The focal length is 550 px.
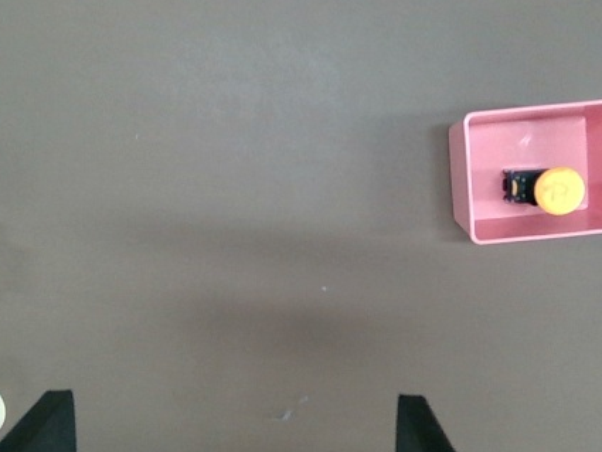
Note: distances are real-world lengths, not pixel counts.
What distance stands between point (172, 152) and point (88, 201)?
94 millimetres

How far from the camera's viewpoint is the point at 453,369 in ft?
1.803

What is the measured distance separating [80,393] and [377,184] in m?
0.359

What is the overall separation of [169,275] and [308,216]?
146mm

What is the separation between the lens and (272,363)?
543mm

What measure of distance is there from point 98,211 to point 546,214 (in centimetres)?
42.6

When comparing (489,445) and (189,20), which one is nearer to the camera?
(189,20)

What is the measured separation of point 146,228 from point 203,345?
127 mm

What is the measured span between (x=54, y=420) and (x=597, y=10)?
1.826ft

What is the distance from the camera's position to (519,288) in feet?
1.774

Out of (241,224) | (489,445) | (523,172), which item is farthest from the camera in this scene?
(489,445)

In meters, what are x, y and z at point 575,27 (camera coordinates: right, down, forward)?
(0.253, -0.183, 0.507)

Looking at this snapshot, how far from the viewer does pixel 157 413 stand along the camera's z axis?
0.547 m

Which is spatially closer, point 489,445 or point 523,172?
point 523,172

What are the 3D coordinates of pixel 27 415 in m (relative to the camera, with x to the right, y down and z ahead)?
(-0.066, 0.046, 0.129)

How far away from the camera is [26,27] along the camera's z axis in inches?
19.34

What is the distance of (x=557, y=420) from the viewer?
56.0cm

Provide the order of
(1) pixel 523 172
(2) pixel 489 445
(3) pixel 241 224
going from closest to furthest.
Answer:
(1) pixel 523 172 < (3) pixel 241 224 < (2) pixel 489 445

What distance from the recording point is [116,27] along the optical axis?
0.494m

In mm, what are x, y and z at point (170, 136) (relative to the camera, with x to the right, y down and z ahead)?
(-123, -84, 510)

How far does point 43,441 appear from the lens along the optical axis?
0.415ft

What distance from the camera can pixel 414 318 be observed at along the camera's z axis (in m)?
0.541

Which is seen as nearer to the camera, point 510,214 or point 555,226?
point 555,226
